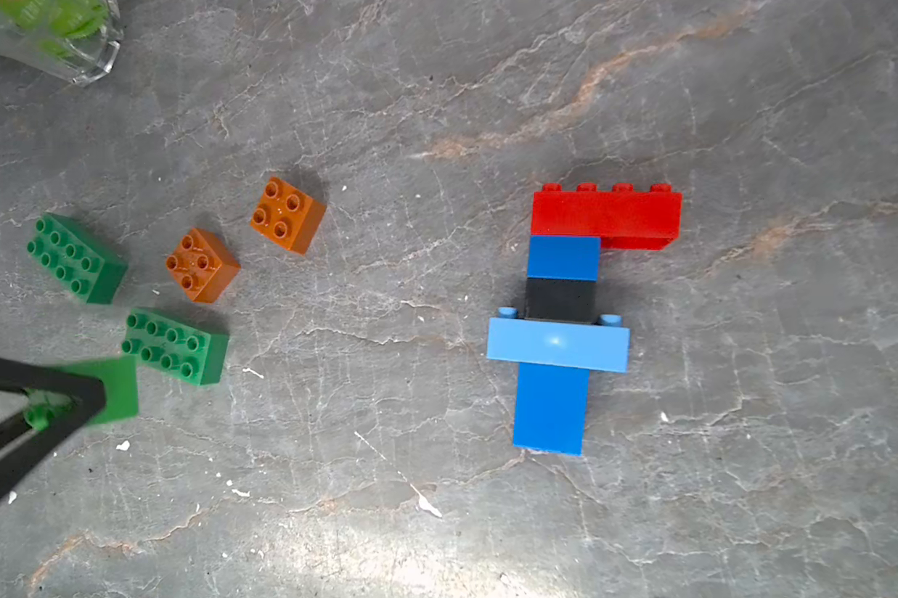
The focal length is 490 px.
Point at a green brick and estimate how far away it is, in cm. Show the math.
Location: (73, 255)
Edges: (35, 223), (115, 291)
Span in pixels = sqrt((115 - 35)**2 + (291 - 223)**2) = 105 px
True span ~ 7.1 cm
Distance = focal length * true span / span in pixels = 490 * 7.1 / 105 = 33.1 cm
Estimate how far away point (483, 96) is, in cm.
27.1
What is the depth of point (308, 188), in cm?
30.2
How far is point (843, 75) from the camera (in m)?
0.224
